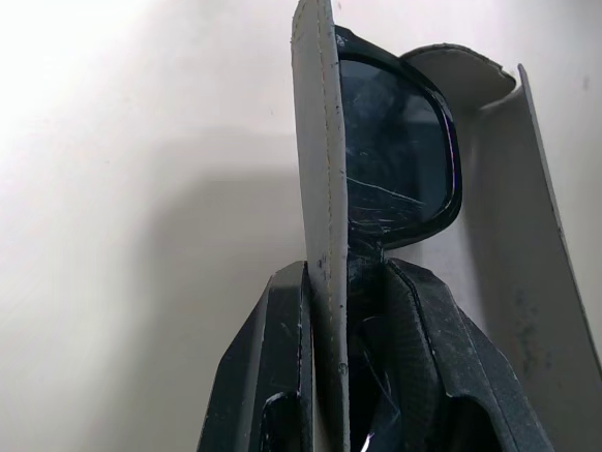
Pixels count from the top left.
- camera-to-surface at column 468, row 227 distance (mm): 145
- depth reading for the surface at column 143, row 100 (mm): 162
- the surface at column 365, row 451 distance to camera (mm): 81
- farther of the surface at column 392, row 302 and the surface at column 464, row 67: surface at column 464, row 67
